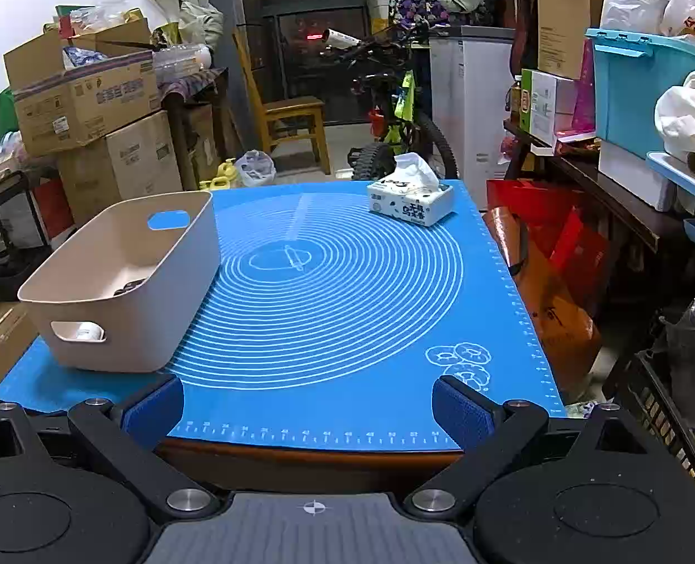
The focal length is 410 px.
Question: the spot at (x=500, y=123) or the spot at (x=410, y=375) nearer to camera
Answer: The spot at (x=410, y=375).

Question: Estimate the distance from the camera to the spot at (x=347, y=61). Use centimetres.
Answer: 143.9 centimetres.

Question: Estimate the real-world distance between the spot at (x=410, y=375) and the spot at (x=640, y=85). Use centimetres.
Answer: 79.9 centimetres.

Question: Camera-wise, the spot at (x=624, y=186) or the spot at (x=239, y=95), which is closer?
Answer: The spot at (x=624, y=186).

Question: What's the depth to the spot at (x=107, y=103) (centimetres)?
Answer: 103.5 centimetres.

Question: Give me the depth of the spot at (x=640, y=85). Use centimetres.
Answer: 64.9 centimetres.

